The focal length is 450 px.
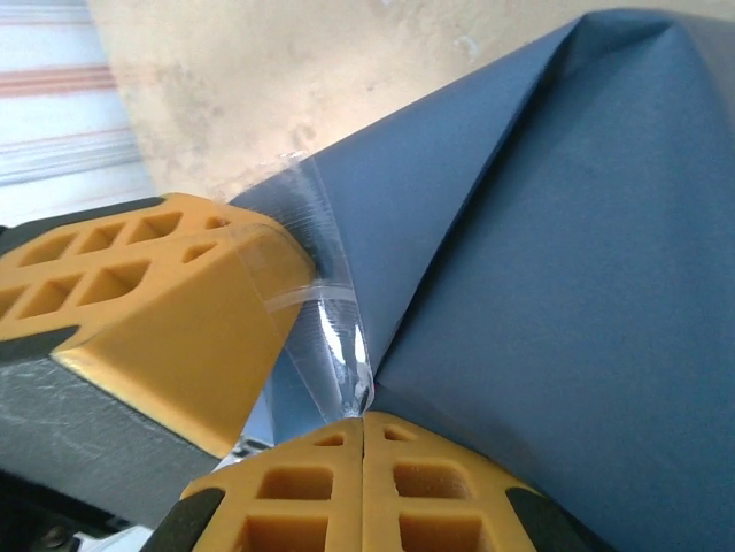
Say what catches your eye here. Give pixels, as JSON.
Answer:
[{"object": "clear tape strip", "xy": [327, 301]}]

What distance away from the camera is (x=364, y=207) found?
2.94 inches

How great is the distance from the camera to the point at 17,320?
74 mm

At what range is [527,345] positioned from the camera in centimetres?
6.0

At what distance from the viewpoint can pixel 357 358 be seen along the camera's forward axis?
9.0 cm

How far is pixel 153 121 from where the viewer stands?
547 millimetres

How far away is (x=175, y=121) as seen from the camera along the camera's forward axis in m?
0.499

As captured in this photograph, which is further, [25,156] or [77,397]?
[25,156]

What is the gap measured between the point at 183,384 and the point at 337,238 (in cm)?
3.6

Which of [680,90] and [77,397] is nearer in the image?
[680,90]

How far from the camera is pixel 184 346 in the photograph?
74 mm

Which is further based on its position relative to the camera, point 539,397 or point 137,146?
point 137,146

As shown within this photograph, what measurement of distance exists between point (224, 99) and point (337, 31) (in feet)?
0.553

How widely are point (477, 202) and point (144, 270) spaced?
6.0 cm

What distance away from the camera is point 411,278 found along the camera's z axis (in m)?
0.073

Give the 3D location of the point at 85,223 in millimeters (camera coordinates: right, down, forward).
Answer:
(-63, -11, 101)

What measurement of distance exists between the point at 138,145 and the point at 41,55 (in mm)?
160

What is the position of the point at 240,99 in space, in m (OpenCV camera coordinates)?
(-0.105, -0.146, 0.379)
